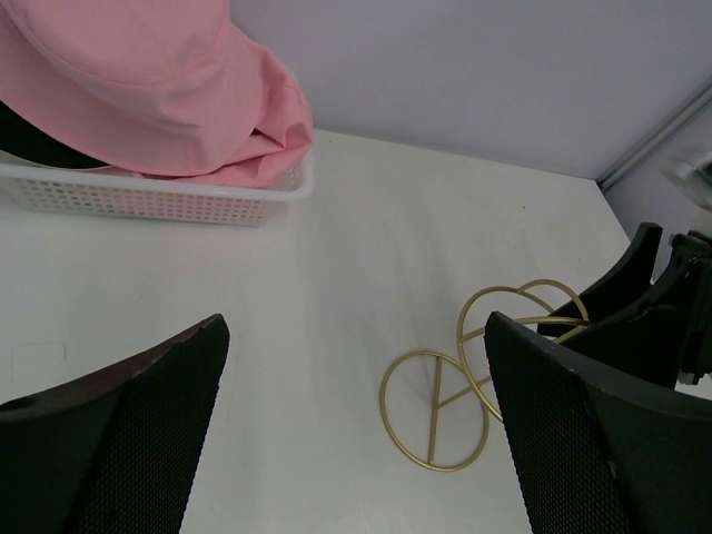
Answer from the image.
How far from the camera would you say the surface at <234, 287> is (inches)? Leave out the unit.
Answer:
20.3
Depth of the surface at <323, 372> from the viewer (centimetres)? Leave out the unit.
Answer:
49.8
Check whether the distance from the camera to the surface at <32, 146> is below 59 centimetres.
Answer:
Yes
